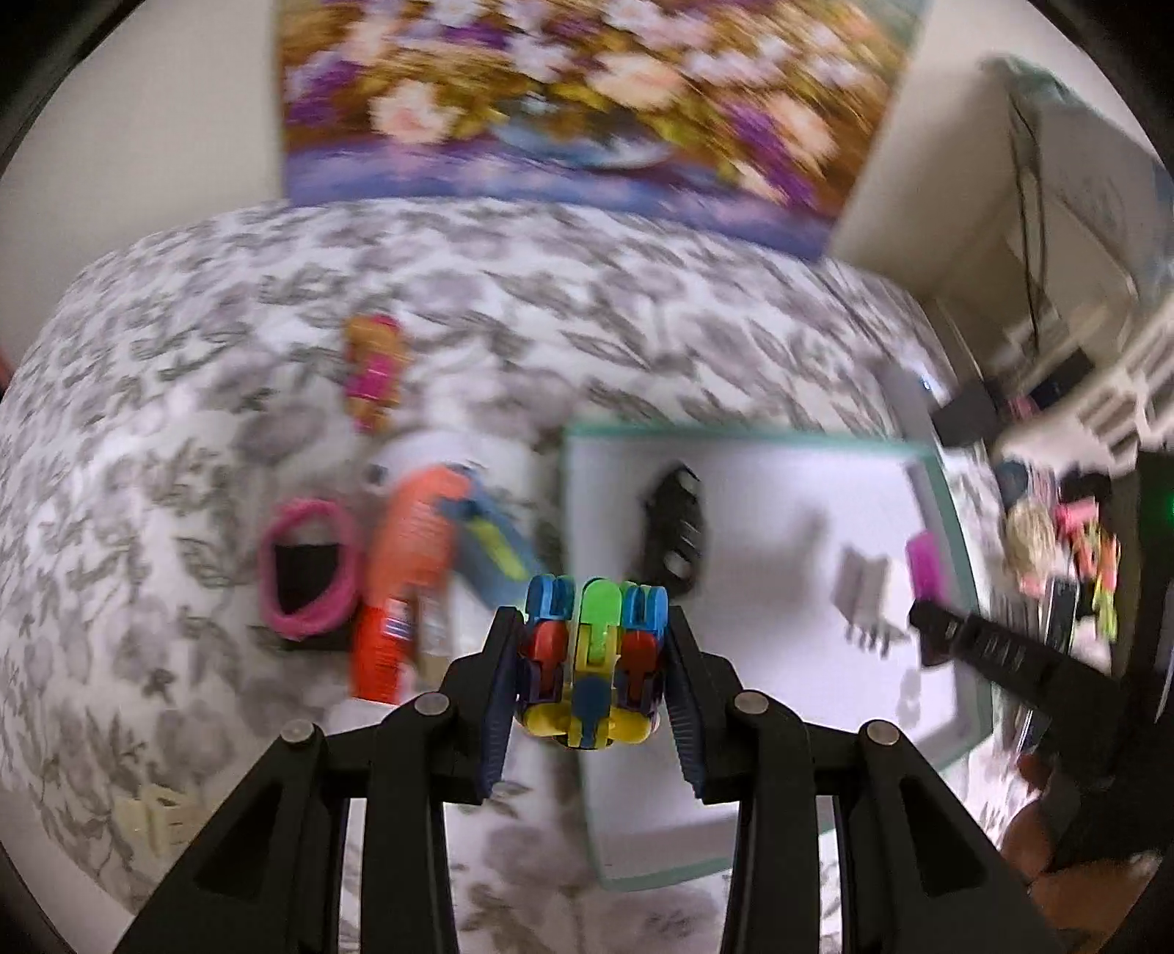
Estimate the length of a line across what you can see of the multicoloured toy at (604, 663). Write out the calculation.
Physical span ≈ 3.3 cm
Edges: (519, 659), (662, 667)
Span in the image = √((662 − 519)² + (667 − 659)²) = 143 px
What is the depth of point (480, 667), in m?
0.087
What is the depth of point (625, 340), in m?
0.304
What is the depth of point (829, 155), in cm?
29.3
